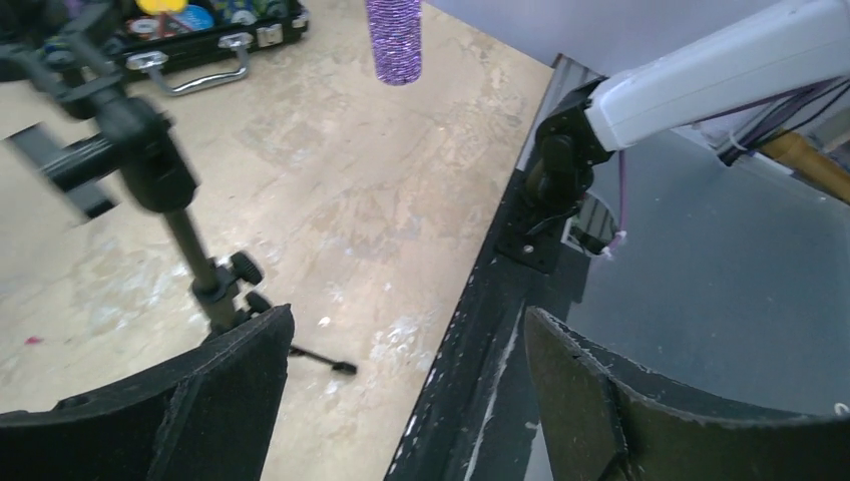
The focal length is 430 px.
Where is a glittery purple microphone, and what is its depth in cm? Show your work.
Location: (402, 47)
Edges: (372, 42), (420, 41)
Size in pixels = √((420 - 372)² + (42 - 41)²) = 48 px
Real size ≈ 3.5 cm
Distance from the camera = focal length × real size / size in pixels = 430 × 3.5 / 48 = 31.4 cm
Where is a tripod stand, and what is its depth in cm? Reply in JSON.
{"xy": [131, 149], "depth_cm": 12.6}
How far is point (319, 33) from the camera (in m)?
0.580
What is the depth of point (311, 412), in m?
0.362
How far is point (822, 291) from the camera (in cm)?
58.2
